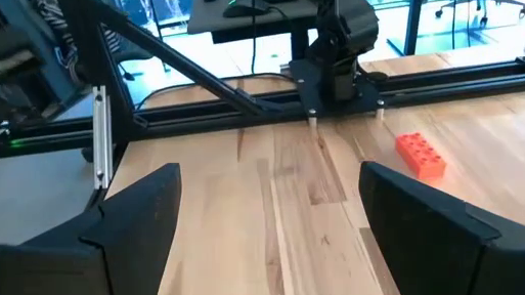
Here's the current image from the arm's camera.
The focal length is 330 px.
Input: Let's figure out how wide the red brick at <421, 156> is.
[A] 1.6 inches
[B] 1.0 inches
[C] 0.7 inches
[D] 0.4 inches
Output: [A]
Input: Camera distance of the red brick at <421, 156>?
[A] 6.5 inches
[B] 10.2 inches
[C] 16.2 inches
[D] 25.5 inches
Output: [C]
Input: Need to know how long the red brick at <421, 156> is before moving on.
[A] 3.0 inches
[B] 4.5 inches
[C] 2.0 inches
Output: [A]
